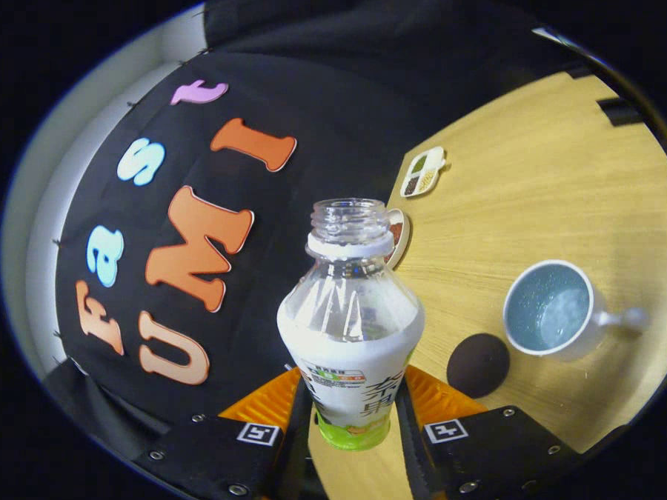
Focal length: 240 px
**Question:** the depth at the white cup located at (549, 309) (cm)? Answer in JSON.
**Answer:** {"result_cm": 14.2}

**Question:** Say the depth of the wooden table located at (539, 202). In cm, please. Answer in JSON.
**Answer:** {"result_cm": 23.9}

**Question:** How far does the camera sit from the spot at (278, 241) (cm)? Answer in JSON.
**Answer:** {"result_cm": 72.9}

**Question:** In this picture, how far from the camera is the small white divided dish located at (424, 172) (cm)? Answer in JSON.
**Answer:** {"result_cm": 57.7}

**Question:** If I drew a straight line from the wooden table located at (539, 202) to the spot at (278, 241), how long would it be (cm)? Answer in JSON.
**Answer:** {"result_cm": 66.7}

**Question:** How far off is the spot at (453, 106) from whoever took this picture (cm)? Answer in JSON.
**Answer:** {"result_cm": 81.0}

